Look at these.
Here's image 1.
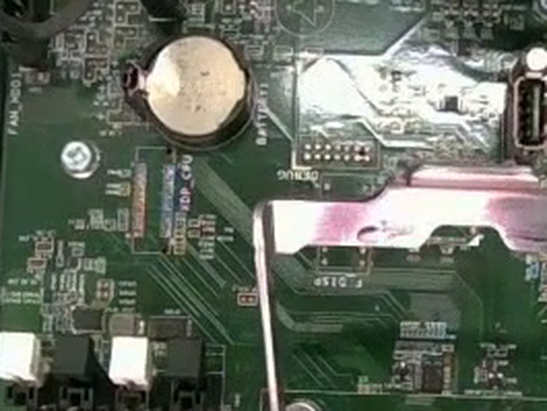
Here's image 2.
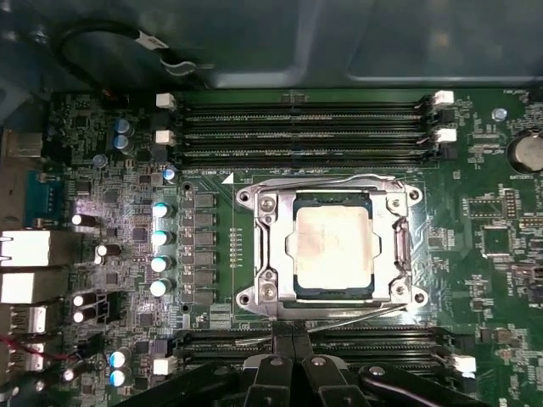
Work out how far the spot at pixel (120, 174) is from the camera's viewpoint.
Approximately 188 millimetres.
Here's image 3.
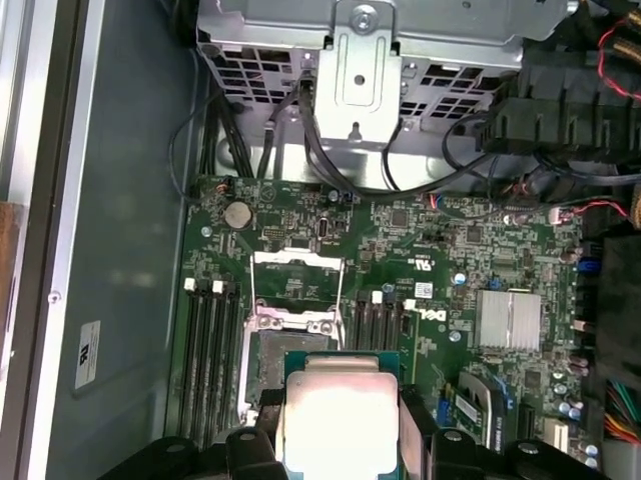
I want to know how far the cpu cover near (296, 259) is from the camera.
The depth is 303 millimetres.
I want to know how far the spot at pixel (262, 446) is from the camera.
The depth is 100 millimetres.
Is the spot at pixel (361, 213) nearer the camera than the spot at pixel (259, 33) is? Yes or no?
No.
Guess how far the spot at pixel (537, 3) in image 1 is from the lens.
Roughly 168 millimetres from the viewpoint.
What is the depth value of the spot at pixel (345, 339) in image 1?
Estimated at 161 millimetres.
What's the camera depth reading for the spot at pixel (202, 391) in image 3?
The spot at pixel (202, 391) in image 3 sits about 294 millimetres away.
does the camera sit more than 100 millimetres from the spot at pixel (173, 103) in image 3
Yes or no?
Yes.
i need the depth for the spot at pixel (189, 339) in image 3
295 millimetres, roughly.
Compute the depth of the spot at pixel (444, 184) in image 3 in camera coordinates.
That's 294 millimetres.
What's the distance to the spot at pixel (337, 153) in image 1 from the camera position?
Roughly 168 millimetres.
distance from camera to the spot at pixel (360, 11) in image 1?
I'd estimate 173 millimetres.
